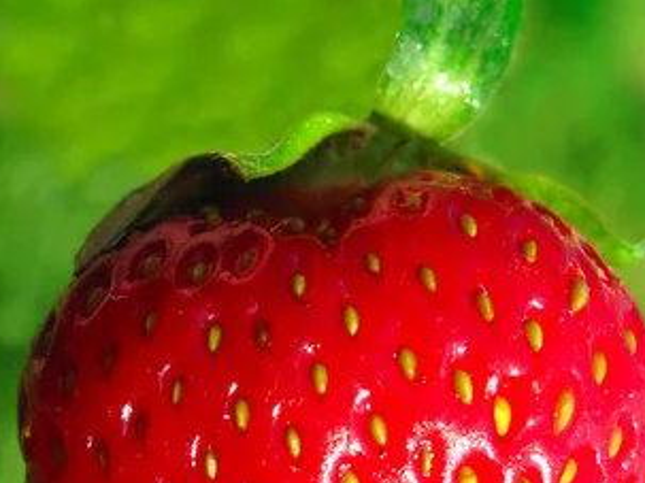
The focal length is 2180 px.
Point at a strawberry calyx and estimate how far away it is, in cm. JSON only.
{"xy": [403, 107], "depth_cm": 11.0}
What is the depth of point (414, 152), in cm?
11.1
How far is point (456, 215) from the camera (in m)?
0.106
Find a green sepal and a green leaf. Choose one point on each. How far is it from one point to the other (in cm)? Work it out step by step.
Green sepal: at (218, 179), depth ≈ 11.0 cm
Green leaf: at (454, 28), depth ≈ 11.0 cm
Offset in the image plane ≈ 1.4 cm
Depth offset = 11.0 - 11.0 = 0.0 cm
Total distance = √(offset in the image plane² + depth offset²) = √(1.4² + 0.0²) = 1.4 cm
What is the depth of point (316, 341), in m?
0.105
